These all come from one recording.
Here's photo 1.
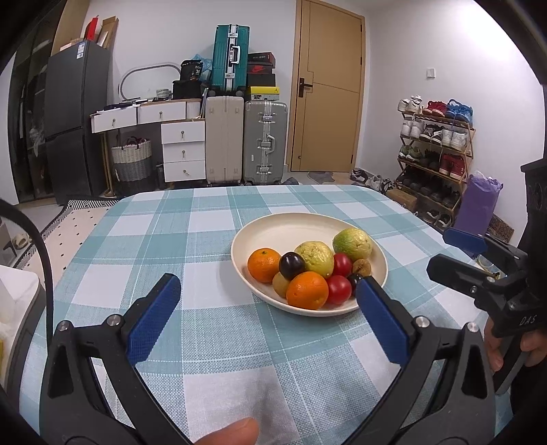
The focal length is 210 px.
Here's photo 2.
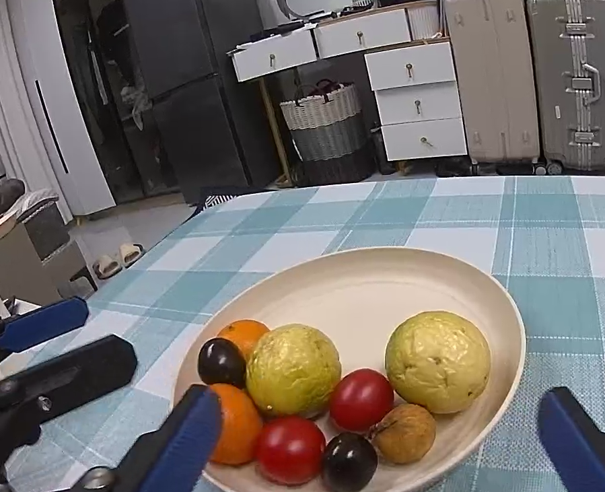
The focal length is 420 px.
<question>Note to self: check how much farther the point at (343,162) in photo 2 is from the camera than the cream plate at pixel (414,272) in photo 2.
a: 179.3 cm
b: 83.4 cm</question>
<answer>a</answer>
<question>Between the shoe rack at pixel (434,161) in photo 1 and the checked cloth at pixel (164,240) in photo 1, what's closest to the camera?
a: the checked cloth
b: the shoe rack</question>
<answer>a</answer>
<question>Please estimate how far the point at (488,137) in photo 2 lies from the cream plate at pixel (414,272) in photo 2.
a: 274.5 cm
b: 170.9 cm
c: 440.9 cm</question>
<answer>b</answer>
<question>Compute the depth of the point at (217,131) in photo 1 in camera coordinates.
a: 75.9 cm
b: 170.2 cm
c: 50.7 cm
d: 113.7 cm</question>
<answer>b</answer>
